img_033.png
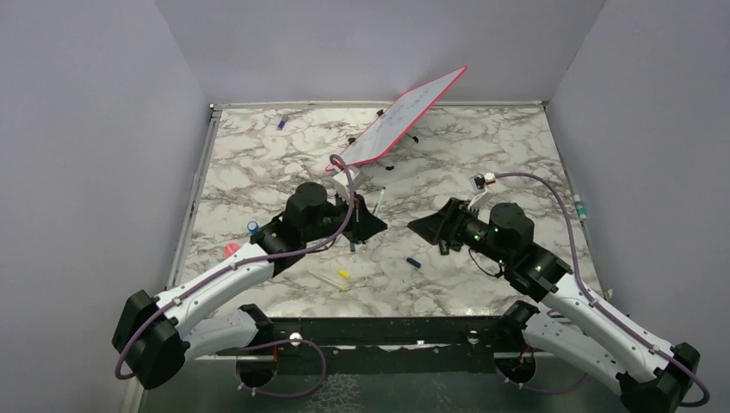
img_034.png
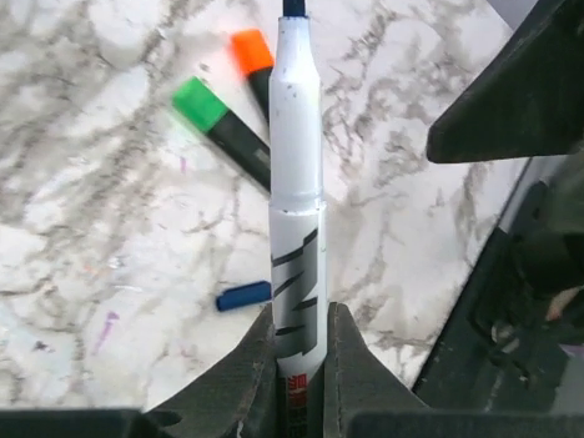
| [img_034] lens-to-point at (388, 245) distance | 43 cm |
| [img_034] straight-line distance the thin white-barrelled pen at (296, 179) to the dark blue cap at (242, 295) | 27 cm |
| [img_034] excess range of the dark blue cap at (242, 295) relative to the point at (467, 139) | 16 cm |
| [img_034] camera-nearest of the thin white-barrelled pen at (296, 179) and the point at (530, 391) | the thin white-barrelled pen at (296, 179) |
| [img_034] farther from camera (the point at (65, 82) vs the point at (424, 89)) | the point at (424, 89) |
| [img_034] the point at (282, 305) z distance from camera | 9 cm |
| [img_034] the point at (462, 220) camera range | 48 cm |
